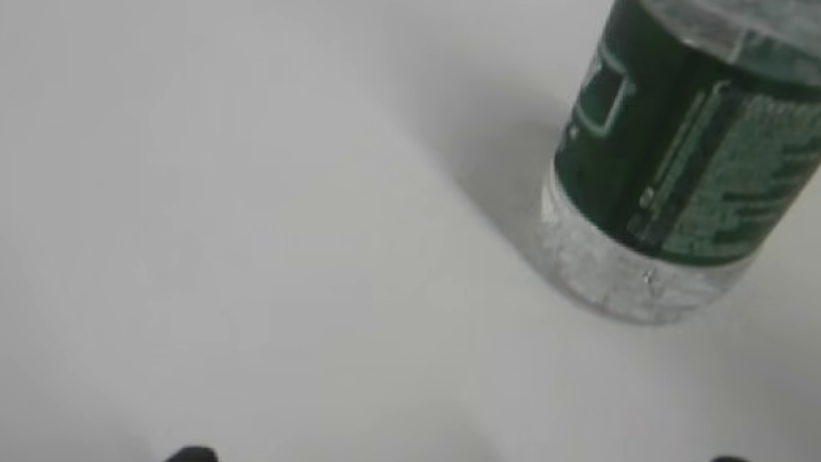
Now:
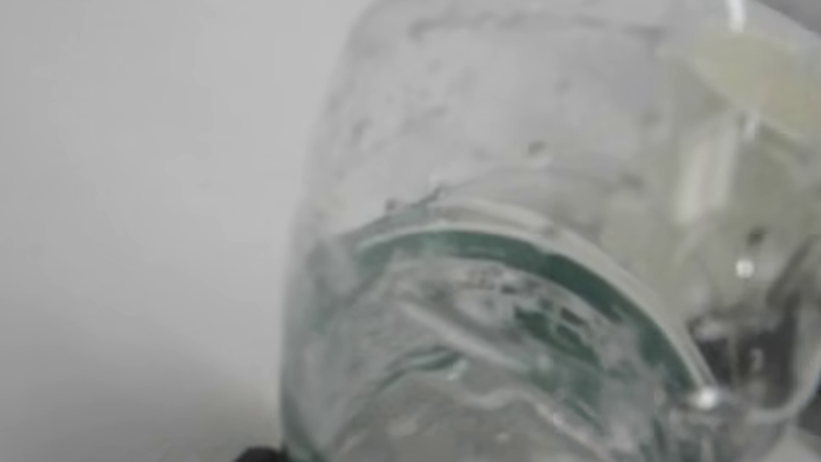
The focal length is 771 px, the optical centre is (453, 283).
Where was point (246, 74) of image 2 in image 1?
out of view
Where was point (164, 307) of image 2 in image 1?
[443, 13]
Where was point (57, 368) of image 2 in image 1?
[376, 31]
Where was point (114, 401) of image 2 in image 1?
[407, 53]
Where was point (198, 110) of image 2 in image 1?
out of view
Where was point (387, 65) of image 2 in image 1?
out of view
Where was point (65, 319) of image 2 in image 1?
[382, 8]
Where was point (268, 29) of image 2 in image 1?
out of view
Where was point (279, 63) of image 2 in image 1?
out of view
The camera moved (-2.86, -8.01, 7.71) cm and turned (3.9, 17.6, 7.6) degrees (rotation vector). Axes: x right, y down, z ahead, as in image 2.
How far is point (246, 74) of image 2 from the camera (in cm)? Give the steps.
In image 1: out of view, so can't triangulate
Depth by eye ≈ 30.0 cm
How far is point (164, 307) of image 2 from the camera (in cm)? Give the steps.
In image 1: (443, 13)
Lens distortion: small
Corrected for the turn = (443, 13) rotated by (-3.9, -17.6, -7.6) degrees = (166, 77)
Parallax in y = 77 − 307 = -230 px
Pixels from centre = 77 − 283 = -206 px
Depth = (focal length × move down − pixels from centre × move ahead) ÷ parallax = (771 × (-8.01) − (-206) × 7.71) ÷ (-230) = (-6175.71 − (-1588.26)) ÷ (-230) = -4587.45 ÷ (-230) = 19.9 cm
